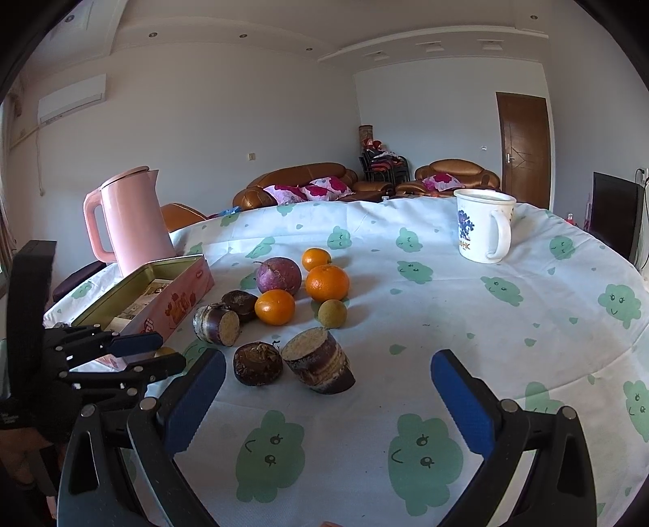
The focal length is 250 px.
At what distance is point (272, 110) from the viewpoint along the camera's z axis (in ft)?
8.944

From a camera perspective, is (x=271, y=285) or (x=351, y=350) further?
(x=271, y=285)

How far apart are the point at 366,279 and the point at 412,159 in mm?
4331

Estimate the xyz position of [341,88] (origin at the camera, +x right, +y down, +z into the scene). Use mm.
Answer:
(257, -3454, 3524)

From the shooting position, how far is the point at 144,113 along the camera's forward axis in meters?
1.566

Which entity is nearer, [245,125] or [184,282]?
[184,282]

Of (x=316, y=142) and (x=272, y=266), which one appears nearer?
(x=272, y=266)

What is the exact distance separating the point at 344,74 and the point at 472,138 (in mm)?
2588

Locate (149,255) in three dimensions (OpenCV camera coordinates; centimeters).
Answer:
(-35.8, -4.8, 40.5)

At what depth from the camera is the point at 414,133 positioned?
3574mm

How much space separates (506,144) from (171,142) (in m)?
4.541

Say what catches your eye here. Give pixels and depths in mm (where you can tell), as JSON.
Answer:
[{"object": "pink kettle", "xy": [132, 221], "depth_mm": 366}, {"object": "white mug", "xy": [484, 225], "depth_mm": 282}, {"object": "dark fruit", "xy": [257, 363], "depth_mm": 173}, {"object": "tin box", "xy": [162, 290]}]

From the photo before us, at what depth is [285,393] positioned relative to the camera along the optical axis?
16.7 centimetres

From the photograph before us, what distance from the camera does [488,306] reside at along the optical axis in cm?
22.2

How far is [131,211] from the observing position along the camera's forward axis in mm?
358

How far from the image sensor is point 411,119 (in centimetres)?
348.5

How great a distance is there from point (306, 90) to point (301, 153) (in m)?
1.102

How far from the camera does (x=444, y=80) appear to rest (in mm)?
2774
